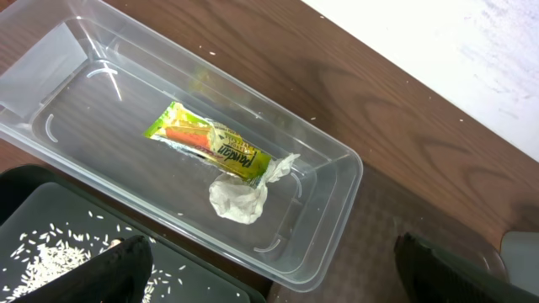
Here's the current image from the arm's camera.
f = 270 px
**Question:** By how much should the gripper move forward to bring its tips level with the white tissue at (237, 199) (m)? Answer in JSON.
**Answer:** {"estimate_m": 0.16}

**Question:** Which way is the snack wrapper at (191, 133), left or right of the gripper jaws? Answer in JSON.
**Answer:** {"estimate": "left"}

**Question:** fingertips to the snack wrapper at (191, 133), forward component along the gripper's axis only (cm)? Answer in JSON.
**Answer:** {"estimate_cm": 21}

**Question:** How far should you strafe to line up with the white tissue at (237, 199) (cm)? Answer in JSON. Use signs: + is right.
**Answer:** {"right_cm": -4}

